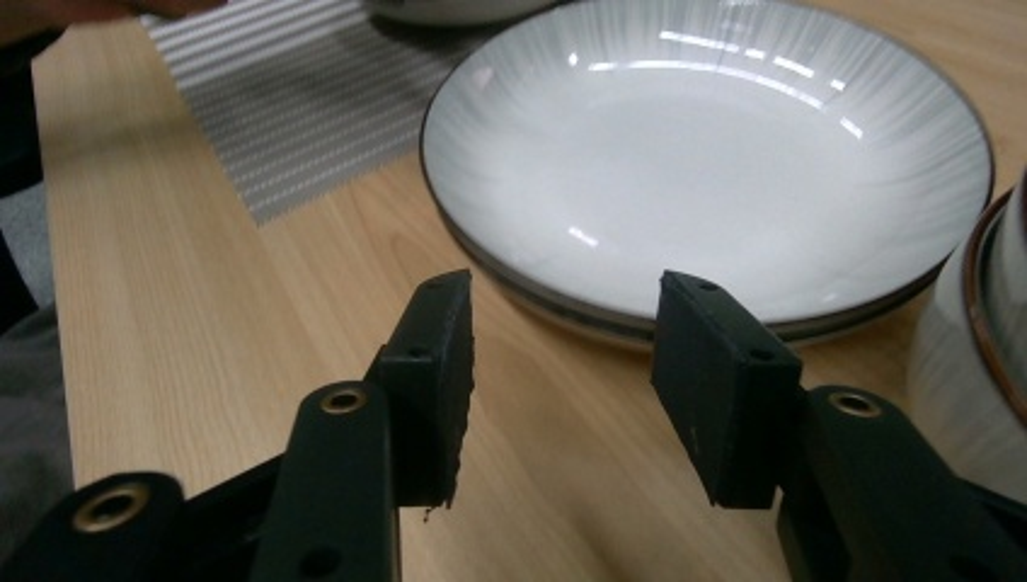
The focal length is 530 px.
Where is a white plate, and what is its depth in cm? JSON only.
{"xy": [725, 141], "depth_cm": 20.8}
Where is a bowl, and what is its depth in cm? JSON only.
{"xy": [967, 403], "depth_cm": 9.5}
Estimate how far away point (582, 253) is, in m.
0.181
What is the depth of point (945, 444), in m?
0.104
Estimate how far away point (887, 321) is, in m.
0.167
